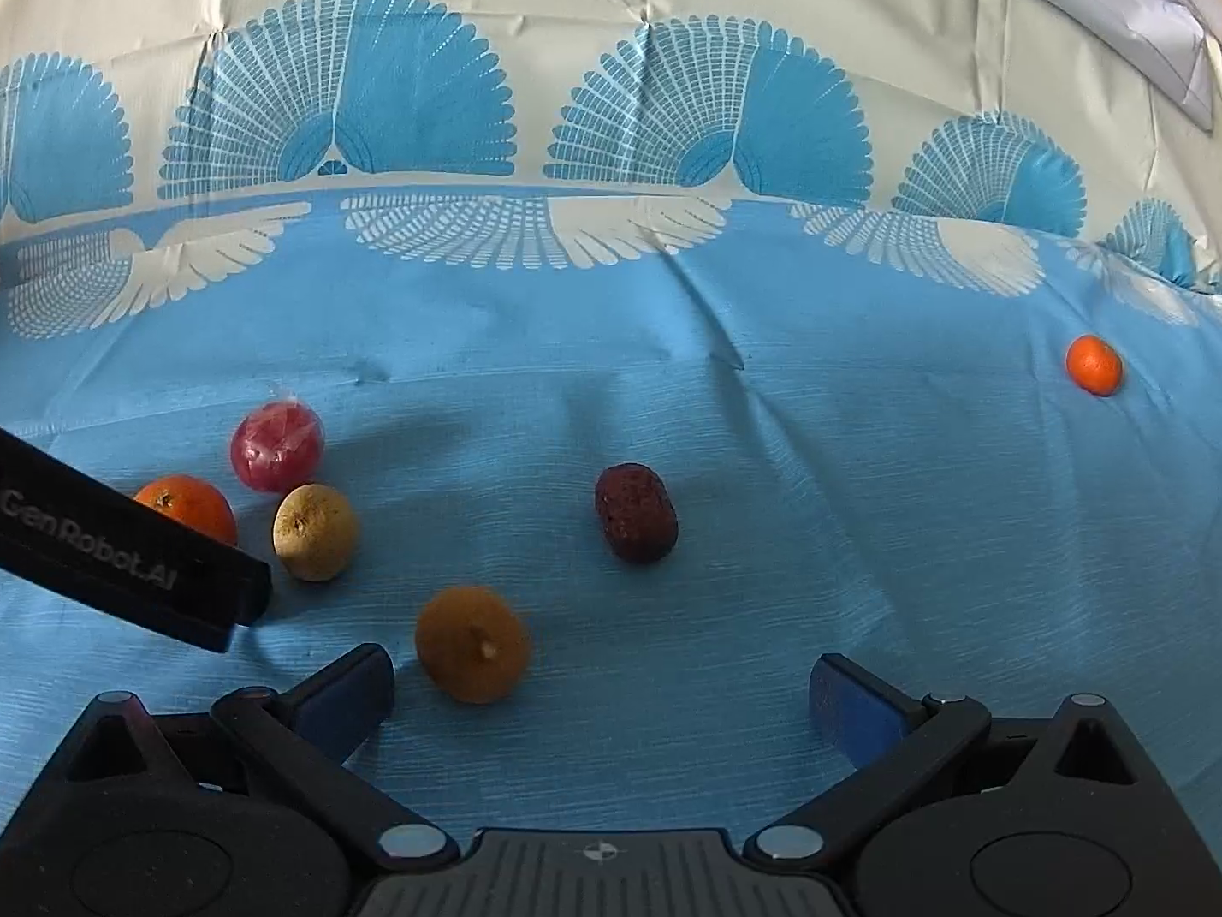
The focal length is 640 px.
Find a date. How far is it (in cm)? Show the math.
Location: (635, 512)
Opposite edges: (600, 525), (671, 501)
Apparent size = sqrt((671 - 600)^2 + (525 - 501)^2) = 75 px
Actual size ≈ 2.1 cm
Distance from the camera = focal length * actual size / apparent size = 640 * 2.1 / 75 = 17.9 cm
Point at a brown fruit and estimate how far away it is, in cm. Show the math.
Location: (472, 642)
Opposite edges: (433, 596), (510, 694)
Apparent size = sqrt((510 - 433)^2 + (694 - 596)^2) = 125 px
Actual size ≈ 2.8 cm
Distance from the camera = focal length * actual size / apparent size = 640 * 2.8 / 125 = 14.3 cm
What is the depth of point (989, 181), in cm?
47.5
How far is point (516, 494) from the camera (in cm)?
19.6
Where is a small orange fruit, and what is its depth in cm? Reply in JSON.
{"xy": [1094, 364], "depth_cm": 28.0}
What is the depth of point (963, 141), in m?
0.451
